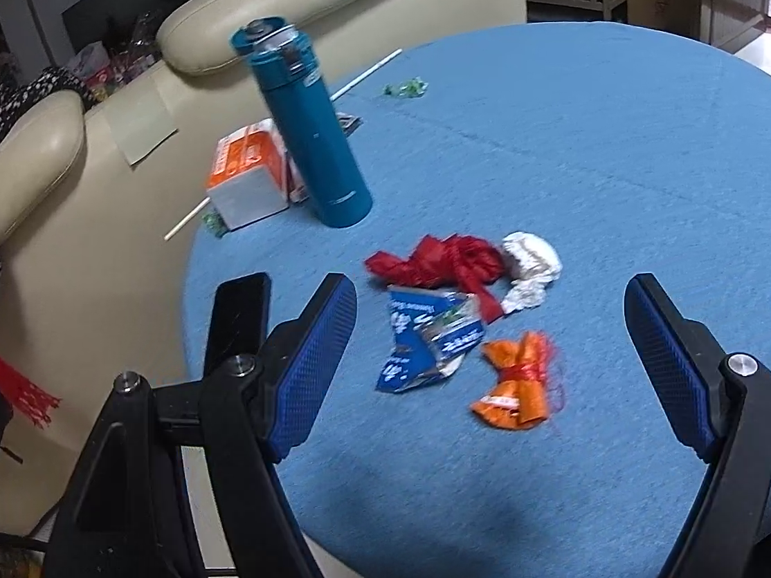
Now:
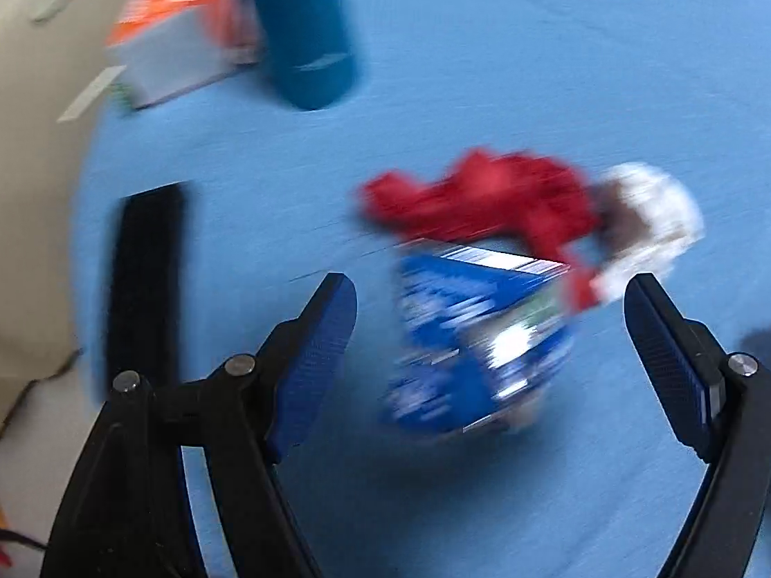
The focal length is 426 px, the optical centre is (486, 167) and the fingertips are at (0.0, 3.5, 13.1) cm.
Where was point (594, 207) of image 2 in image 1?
[498, 261]
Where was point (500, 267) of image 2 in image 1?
[437, 296]
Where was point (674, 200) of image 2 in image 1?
[534, 247]
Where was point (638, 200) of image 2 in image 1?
[513, 251]
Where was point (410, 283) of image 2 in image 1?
[390, 310]
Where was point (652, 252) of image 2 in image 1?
[529, 283]
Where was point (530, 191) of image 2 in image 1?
[460, 254]
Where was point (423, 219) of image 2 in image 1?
[397, 277]
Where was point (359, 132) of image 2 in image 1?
[368, 239]
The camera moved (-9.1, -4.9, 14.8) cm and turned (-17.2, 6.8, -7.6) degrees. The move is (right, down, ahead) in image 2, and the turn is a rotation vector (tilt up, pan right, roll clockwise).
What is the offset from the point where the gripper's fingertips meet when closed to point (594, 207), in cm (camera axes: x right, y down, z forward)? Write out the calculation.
In image 1: (498, 261)
Lens distortion: small
Corrected for the turn = (498, 261) rotated by (17.2, -6.8, 7.6) degrees = (443, 129)
Disparity in x = 443 - 594 = -151 px
Pixels from centre = 443 - 486 = -43 px
Depth = (focal length × move right - pixels from centre × move ahead) / disparity = (426 × (-9.1) - (-43) × 14.8) / (-151) = (-3876.6 - (-636.4)) / (-151) = -3240.2 / (-151) = 21.5 cm
Right of the camera ≈ 5.6 cm
Down from the camera ≈ 2.1 cm
From the fingertips = (right, down, depth) - fingertips = (5.6, 2.1, 21.5) - (0.0, 3.5, 13.1) = (5.6, -1.4, 8.4) cm
Would the fingertips close on that exact spot? no
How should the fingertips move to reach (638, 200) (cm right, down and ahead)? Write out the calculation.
In image 1: (513, 251)
Lens distortion: small
Corrected for the turn = (513, 251) rotated by (17.2, -6.8, 7.6) degrees = (459, 122)
Disparity in x = 459 - 638 = -179 px
Pixels from centre = 459 - 486 = -27 px
Depth = (focal length × move right - pixels from centre × move ahead) / disparity = (426 × (-9.1) - (-27) × 14.8) / (-179) = (-3876.6 - (-399.6)) / (-179) = -3477 / (-179) = 19.4 cm
Right of the camera ≈ 7.2 cm
Down from the camera ≈ 1.6 cm
From the fingertips = (right, down, depth) - fingertips = (7.2, 1.6, 19.4) - (0.0, 3.5, 13.1) = (7.2, -1.9, 6.3) cm
Would the fingertips close on that exact spot? no
